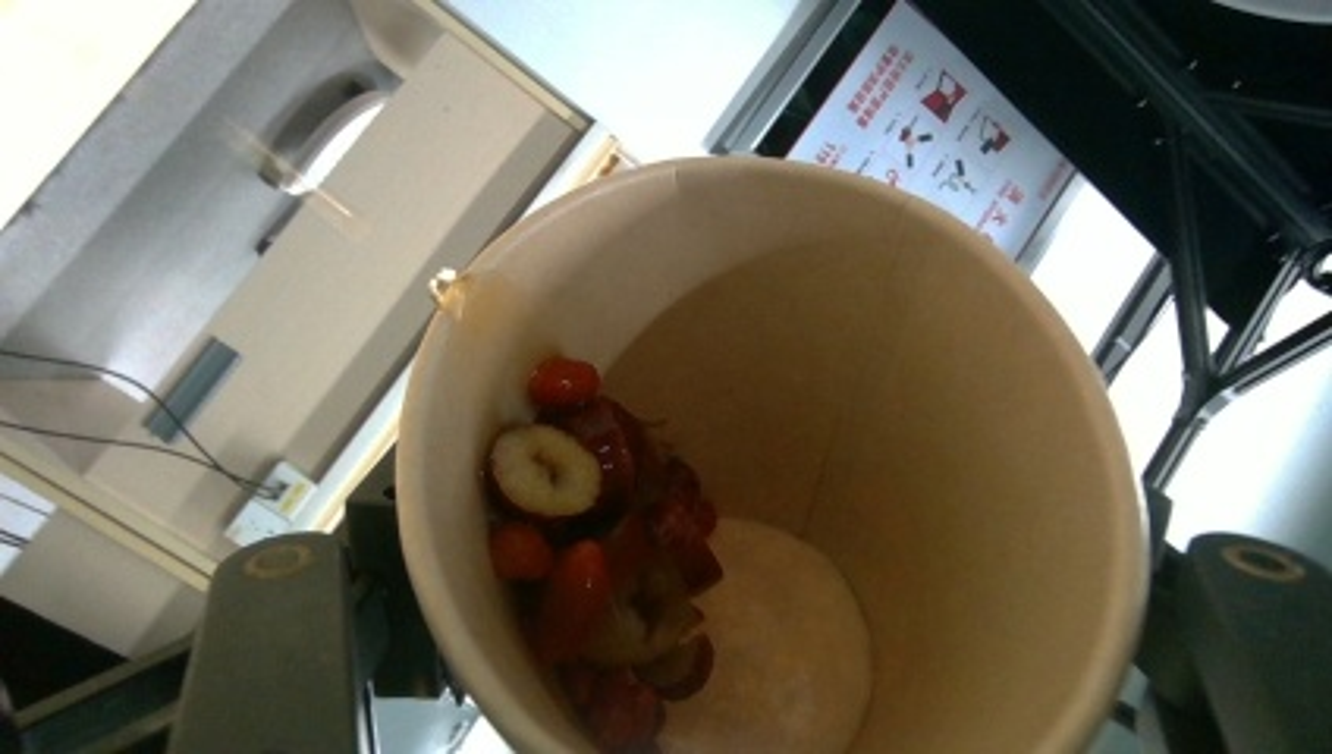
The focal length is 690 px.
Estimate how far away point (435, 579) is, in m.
0.06
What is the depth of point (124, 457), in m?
1.29
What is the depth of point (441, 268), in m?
1.38
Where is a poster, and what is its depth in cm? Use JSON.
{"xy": [918, 127], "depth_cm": 154.8}
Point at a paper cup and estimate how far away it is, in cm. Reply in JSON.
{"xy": [796, 318], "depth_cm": 11.7}
